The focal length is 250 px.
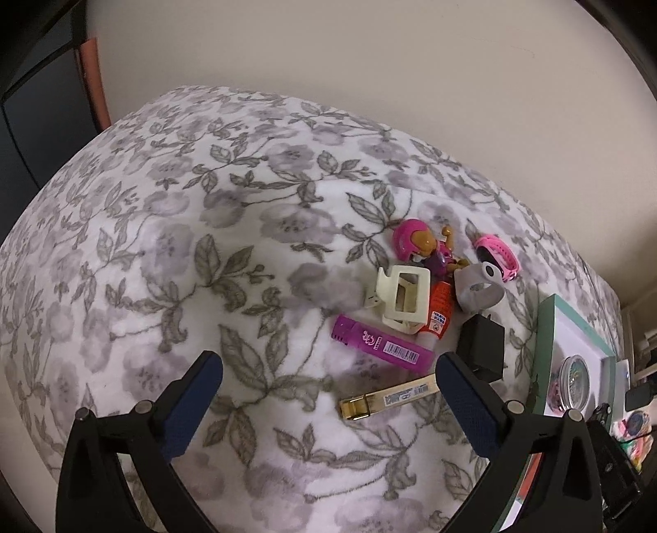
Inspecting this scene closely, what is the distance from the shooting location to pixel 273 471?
14.0 cm

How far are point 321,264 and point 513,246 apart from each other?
268 millimetres

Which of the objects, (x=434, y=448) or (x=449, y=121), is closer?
(x=434, y=448)

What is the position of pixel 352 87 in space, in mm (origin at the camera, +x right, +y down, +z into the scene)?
(44, -350, 355)

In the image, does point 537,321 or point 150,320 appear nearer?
point 150,320

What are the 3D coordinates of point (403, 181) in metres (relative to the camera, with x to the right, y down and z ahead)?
(0.099, -0.130, 0.299)

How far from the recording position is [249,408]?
16.0cm

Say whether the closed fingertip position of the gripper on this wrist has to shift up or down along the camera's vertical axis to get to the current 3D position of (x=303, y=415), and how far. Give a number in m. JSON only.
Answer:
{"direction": "down", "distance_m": 0.062}

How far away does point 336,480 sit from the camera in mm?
142

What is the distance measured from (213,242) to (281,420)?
0.167 meters

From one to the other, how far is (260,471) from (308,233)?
21.0 centimetres

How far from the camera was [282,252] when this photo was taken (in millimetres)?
225

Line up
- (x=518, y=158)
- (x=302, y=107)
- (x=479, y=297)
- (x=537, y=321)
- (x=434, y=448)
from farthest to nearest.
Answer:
(x=302, y=107) > (x=518, y=158) > (x=537, y=321) > (x=479, y=297) > (x=434, y=448)

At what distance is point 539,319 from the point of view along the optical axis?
0.733 feet

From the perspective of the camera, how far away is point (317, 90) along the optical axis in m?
0.382

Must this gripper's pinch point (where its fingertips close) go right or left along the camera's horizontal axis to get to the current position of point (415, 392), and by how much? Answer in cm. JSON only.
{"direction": "right", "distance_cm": 6.4}

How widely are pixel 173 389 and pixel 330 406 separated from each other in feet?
0.406

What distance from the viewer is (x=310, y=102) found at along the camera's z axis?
1.280ft

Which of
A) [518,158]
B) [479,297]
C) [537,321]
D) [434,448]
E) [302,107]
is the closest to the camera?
[434,448]

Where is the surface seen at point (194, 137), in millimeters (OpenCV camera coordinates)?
(-208, -225, 306)

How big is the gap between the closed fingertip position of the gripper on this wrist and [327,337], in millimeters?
64

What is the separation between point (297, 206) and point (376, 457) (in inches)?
9.59

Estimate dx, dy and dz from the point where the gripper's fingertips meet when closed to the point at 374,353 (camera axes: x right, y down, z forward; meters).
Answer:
(0.035, 0.018, 0.049)

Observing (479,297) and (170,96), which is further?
(170,96)

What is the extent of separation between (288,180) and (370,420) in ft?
0.844

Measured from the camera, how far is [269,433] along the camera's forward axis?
15.4 cm

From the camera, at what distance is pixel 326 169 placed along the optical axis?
0.290m
